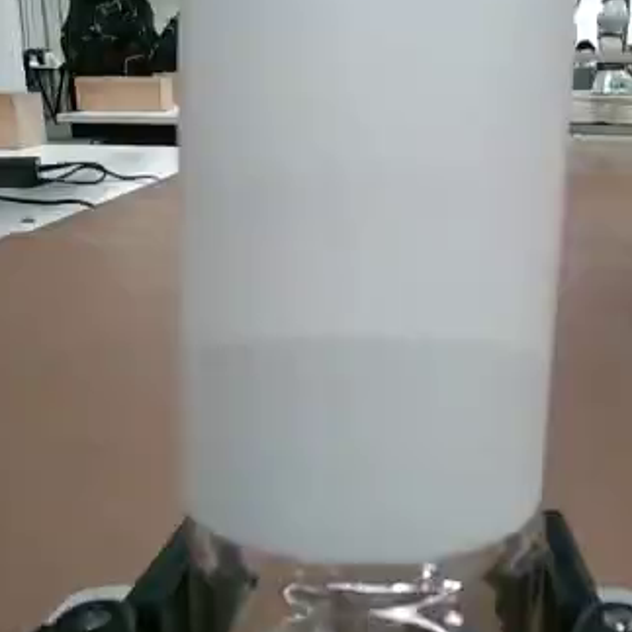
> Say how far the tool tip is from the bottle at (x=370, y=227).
9.1 centimetres.
